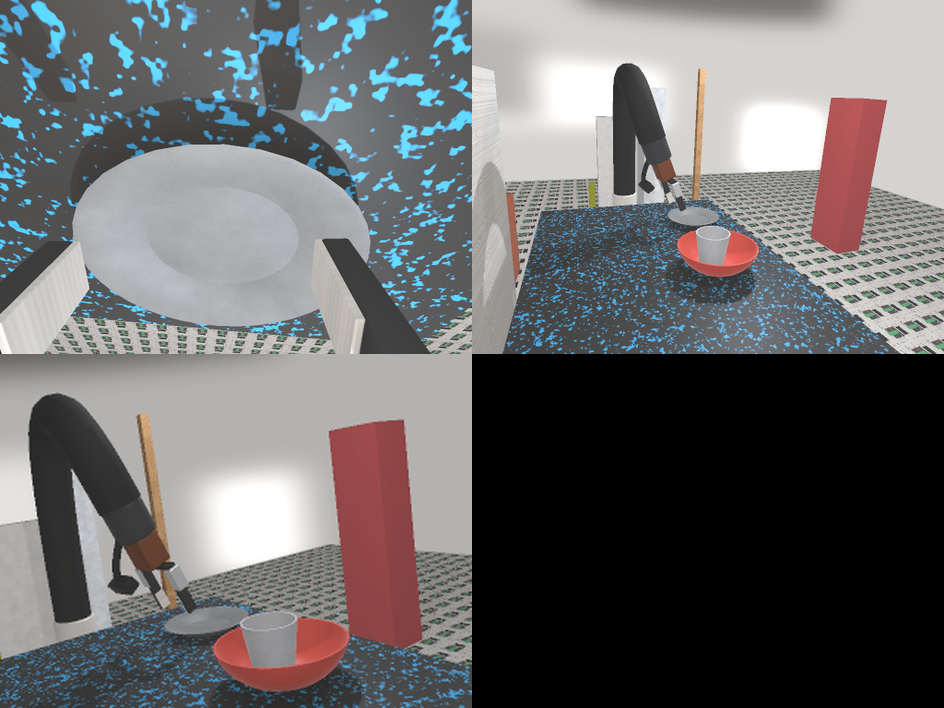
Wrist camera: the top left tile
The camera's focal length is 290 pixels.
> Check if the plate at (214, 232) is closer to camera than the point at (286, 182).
no
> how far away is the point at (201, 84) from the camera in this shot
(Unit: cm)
12.0
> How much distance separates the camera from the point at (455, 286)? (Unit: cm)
20.9
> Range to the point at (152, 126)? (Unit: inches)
5.2
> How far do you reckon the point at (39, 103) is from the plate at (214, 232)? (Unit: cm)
11.0
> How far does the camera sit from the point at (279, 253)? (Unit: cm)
18.5
